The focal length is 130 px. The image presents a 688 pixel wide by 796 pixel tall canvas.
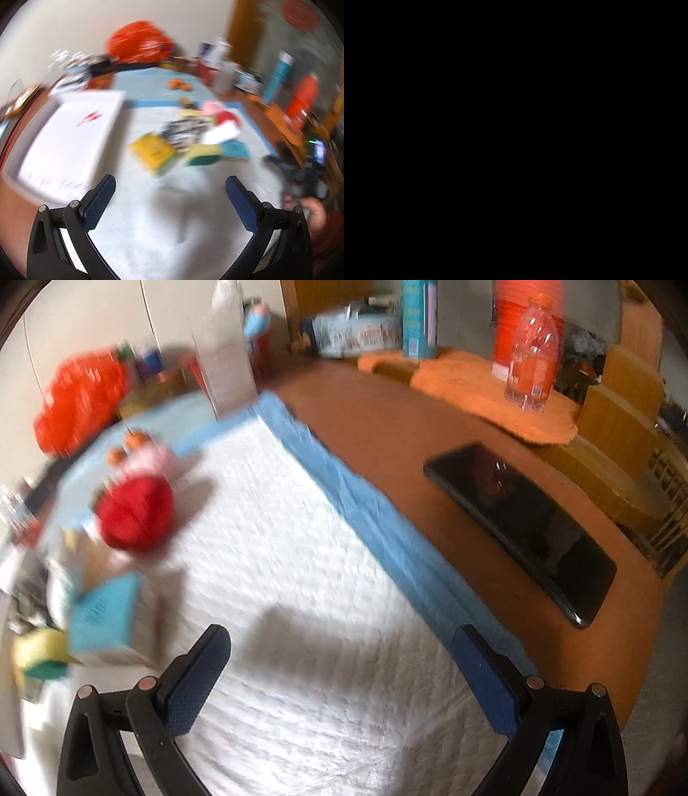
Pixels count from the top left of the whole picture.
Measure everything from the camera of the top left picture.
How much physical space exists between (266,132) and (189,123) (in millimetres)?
363

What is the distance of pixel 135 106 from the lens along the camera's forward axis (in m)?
0.356

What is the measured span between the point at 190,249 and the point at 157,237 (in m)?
0.053

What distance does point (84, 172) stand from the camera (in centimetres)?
19.7

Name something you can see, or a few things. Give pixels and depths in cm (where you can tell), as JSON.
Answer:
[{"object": "pink plush", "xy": [211, 107], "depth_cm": 35.8}, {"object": "white box", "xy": [71, 138], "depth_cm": 23.7}, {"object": "red-orange bag", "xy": [139, 42], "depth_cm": 45.6}, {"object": "black-and-white cloth", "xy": [184, 131], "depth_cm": 23.4}, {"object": "yellow packet", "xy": [153, 150], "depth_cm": 22.8}, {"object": "red plush", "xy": [227, 117]}]

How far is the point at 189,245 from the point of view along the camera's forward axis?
15.0cm

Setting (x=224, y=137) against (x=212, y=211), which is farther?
(x=224, y=137)

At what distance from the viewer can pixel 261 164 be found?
28.8 cm

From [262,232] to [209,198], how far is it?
180 mm

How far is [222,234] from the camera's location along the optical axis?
0.544 feet

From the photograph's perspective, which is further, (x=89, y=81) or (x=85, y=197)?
(x=89, y=81)

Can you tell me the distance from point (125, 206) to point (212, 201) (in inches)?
5.85

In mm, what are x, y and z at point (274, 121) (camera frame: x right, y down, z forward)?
(493, -92, 485)

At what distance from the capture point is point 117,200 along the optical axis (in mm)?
182

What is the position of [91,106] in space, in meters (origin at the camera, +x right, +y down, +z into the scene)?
(-0.229, -0.100, 0.326)

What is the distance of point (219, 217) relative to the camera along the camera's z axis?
18.8 centimetres

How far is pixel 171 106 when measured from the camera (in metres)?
0.387

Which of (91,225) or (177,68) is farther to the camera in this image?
(177,68)
